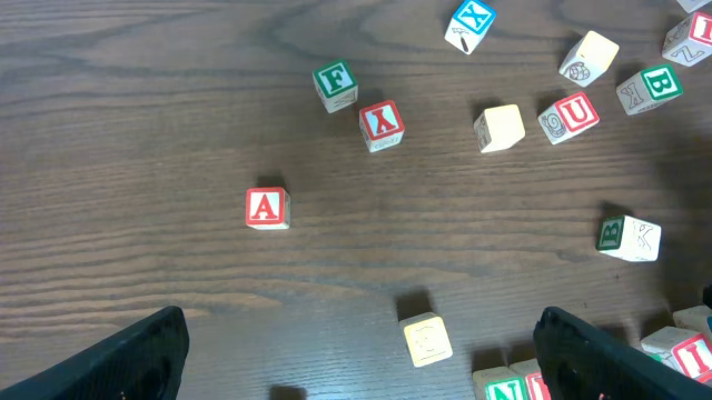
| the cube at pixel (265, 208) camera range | 0.29 m. |
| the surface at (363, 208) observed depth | 0.32 m. |
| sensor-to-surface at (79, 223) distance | 0.31 m. |
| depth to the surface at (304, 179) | 0.32 m. |
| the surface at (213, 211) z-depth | 0.32 m. |
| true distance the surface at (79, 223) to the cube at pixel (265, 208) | 0.17 m. |
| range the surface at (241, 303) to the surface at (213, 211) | 0.08 m. |
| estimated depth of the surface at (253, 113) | 0.33 m. |
